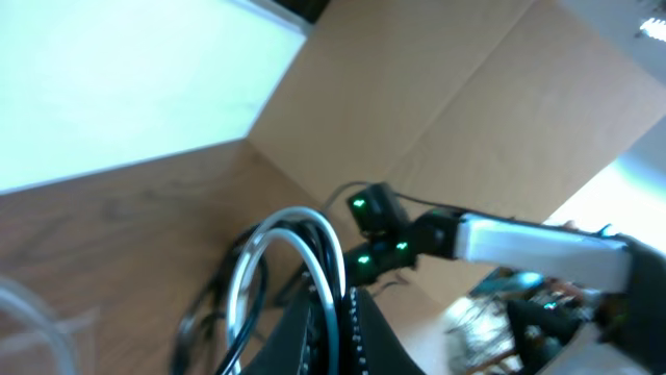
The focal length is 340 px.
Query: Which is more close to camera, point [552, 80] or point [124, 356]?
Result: point [124, 356]
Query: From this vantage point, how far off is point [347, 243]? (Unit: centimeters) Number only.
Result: 96.3
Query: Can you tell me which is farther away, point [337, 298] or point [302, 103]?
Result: point [302, 103]
